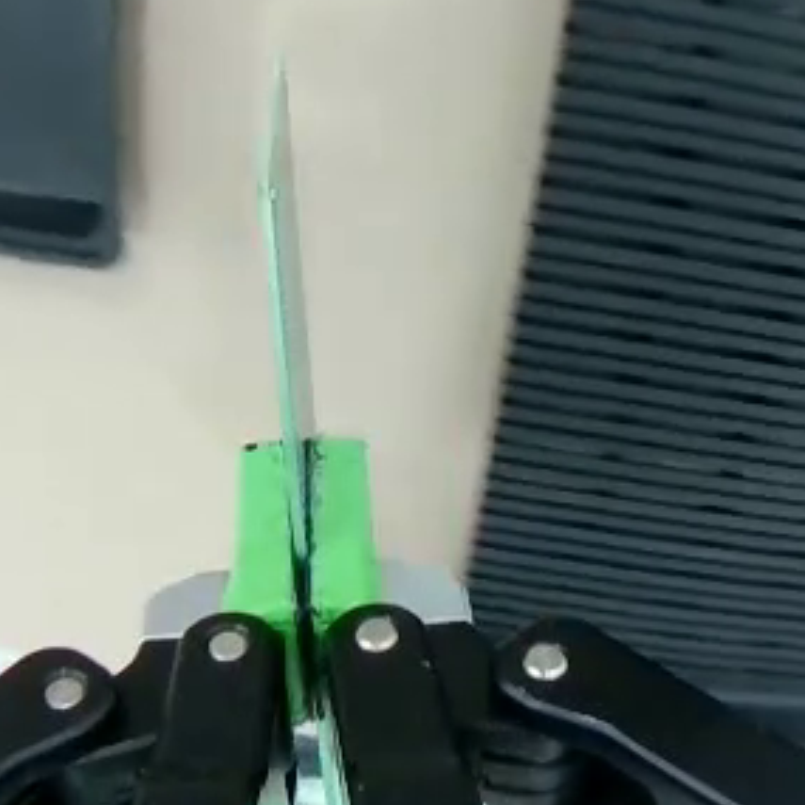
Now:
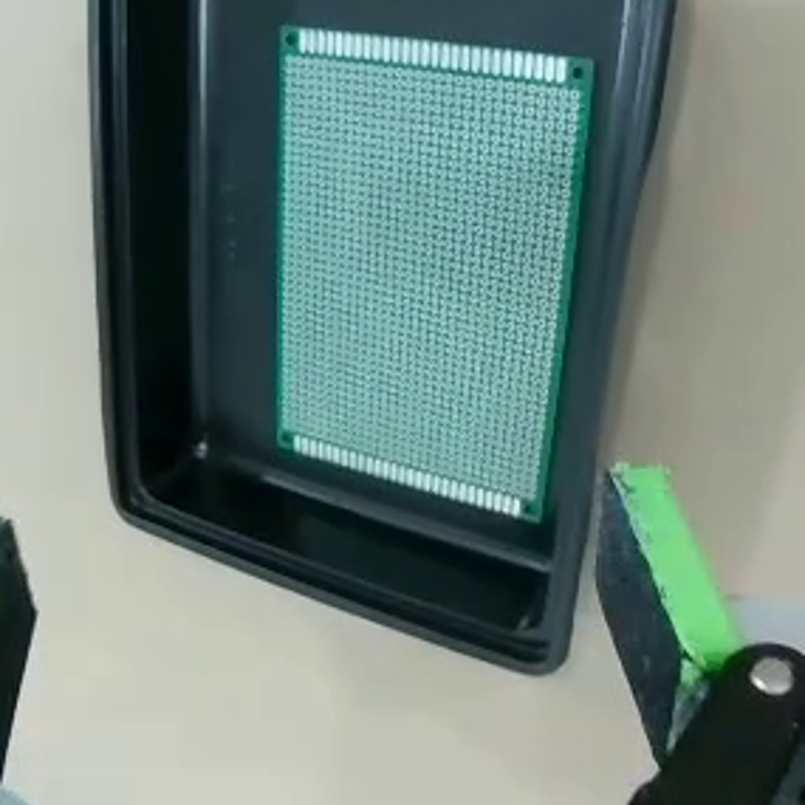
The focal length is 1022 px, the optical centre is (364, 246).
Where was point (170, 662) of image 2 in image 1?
out of view
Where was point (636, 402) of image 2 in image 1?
[150, 57]
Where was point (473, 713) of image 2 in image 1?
[82, 350]
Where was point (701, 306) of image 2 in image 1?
out of view
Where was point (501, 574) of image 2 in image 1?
[75, 210]
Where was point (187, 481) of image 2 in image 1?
out of view
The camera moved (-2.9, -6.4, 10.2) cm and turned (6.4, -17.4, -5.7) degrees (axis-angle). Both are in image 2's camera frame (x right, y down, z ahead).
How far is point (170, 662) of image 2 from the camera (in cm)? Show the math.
Same point in image 1: out of view, so can't triangulate
Depth ~ 34.4 cm
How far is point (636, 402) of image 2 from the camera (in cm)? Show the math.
Same point in image 1: (150, 57)
Lens distortion: too large to triangulate
Depth ~ 23.7 cm
